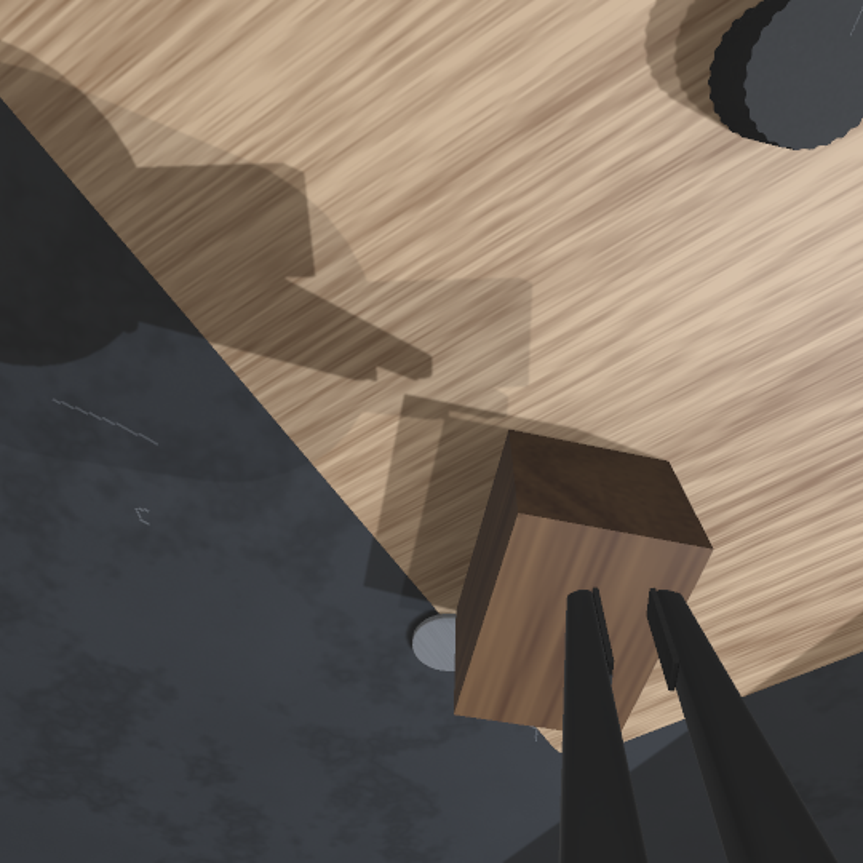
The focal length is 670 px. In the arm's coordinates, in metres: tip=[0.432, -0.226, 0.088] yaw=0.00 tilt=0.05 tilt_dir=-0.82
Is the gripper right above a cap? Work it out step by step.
Cap: pixel (801, 71)
Going straight down, the gripper lands at: (573, 431)
Offset right in the image ≈ 0.031 m
Offset up in the image ≈ 0.078 m
Image right, in the arm's axes = (cos(yaw), sin(yaw)) = (cos(0.00), sin(0.00)) = (1.000, 0.000)
Image up, in the arm's axes = (-sin(yaw), cos(yaw)) = (0.000, 1.000)
Move = offset right × image right + offset up × image up = 0.031 × (1.000, 0.000) + 0.078 × (0.000, 1.000) = (0.031, 0.078) m
Target = tip + move = (0.432, -0.226) + (0.031, 0.078) = (0.463, -0.148) m
Distance to move = √(0.031² + 0.078²) = 0.084 m
Lined up (within 0.02 m)? 0.084 ≥ 0.02, so no
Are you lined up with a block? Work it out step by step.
Block: pixel (555, 550)
Going straight down, the gripper lands at: (573, 431)
Offset right in the image ≈ -0.009 m
Offset up in the image ≈ -0.009 m
Image right, in the arm's axes = (cos(yaw), sin(yaw)) = (cos(0.00), sin(0.00)) = (1.000, 0.000)
Image up, in the arm's axes = (-sin(yaw), cos(yaw)) = (0.000, 1.000)
Move = offset right × image right + offset up × image up = -0.009 × (1.000, 0.000) + (-0.009) × (0.000, 1.000) = (-0.009, -0.009) m
Target = tip + move = (0.432, -0.226) + (-0.009, -0.009) = (0.423, -0.235) m
Distance to move = √((-0.009)² + (-0.009)²) = 0.013 m
Lined up (within 0.02 m)? 0.013 < 0.02, so yes
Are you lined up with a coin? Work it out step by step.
Coin: pixel (437, 641)
Going straight down, the gripper lands at: (573, 431)
Offset right in the image ≈ -0.037 m
Offset up in the image ≈ -0.069 m
Image right, in the arm's axes = (cos(yaw), sin(yaw)) = (cos(0.00), sin(0.00)) = (1.000, 0.000)
Image up, in the arm's axes = (-sin(yaw), cos(yaw)) = (0.000, 1.000)
Move = offset right × image right + offset up × image up = -0.037 × (1.000, 0.000) + (-0.069) × (0.000, 1.000) = (-0.037, -0.069) m
Target = tip + move = (0.432, -0.226) + (-0.037, -0.069) = (0.395, -0.295) m
Distance to move = √((-0.037)² + (-0.069)²) = 0.078 m
Lined up (within 0.02 m)? 0.078 ≥ 0.02, so no
